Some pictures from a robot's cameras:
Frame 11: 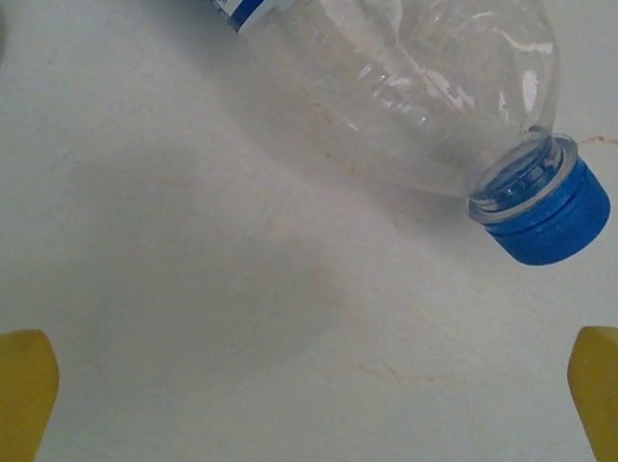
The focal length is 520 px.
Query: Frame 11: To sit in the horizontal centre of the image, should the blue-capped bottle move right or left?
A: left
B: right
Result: A
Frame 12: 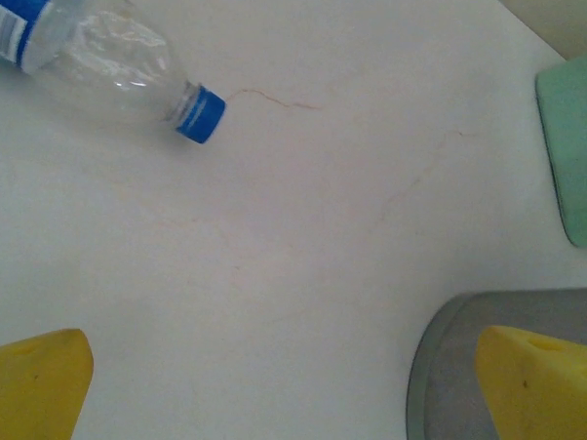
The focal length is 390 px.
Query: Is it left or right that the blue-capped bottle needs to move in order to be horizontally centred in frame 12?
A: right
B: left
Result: A
